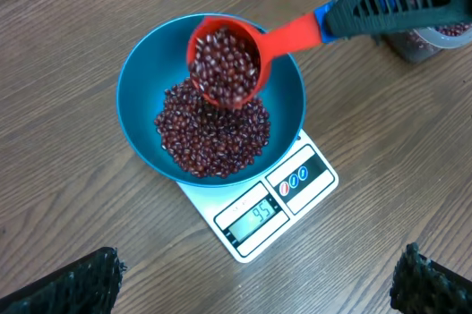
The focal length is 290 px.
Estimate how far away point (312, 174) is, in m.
0.34
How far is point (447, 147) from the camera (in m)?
0.39
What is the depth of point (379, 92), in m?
0.40
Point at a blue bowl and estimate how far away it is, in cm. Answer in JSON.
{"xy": [155, 70], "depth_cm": 29.1}
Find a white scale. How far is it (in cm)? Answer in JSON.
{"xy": [253, 209], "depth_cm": 32.2}
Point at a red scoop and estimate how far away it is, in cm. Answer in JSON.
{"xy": [296, 37], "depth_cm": 18.8}
